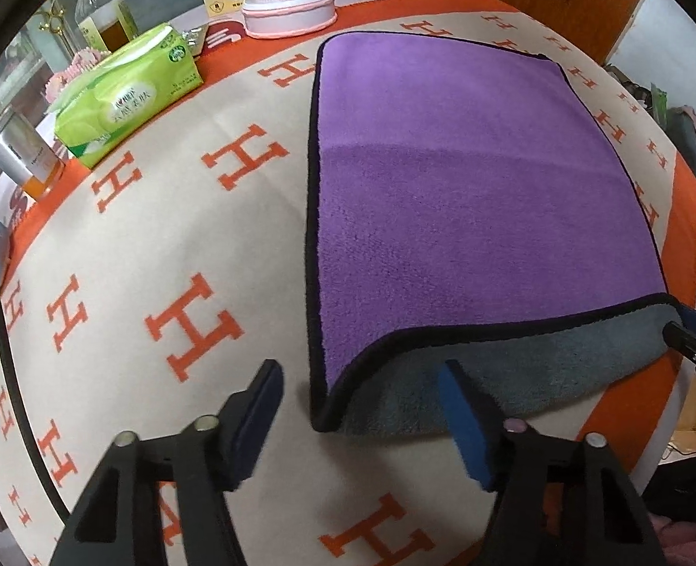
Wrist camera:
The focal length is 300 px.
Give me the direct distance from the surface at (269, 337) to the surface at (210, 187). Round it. ~10 cm
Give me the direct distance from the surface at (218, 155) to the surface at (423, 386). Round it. ~19 cm
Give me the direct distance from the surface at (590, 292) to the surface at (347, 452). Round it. ~17 cm
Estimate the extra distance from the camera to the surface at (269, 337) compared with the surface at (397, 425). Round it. ~3 cm
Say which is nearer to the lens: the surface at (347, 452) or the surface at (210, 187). the surface at (347, 452)
